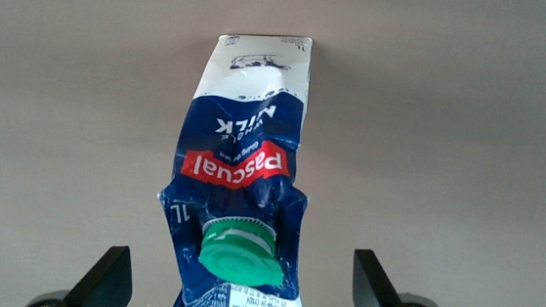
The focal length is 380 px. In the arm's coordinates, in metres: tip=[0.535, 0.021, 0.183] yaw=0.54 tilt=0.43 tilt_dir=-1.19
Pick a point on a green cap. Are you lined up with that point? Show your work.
Green cap: at (236, 253)
Spot straight below the gripper: (246, 258)
Offset right in the picture ≈ -0.001 m
Offset up in the picture ≈ 0.018 m
Picture right, in the arm's axes = (cos(yaw), sin(yaw)) = (cos(0.54), sin(0.54)) = (0.858, 0.514)
Picture up, in the arm's axes = (-sin(yaw), cos(yaw)) = (-0.514, 0.858)
Move = offset right · picture right + offset up · picture up = -0.001 · (0.858, 0.514) + 0.018 · (-0.514, 0.858) = (-0.010, 0.015) m
Goal = tip + move = (0.535, 0.021) + (-0.010, 0.015) = (0.525, 0.036) m
Distance to move = √((-0.010)² + 0.015²) = 0.018 m
Lined up (within 0.02 m)? 0.018 < 0.02, so yes
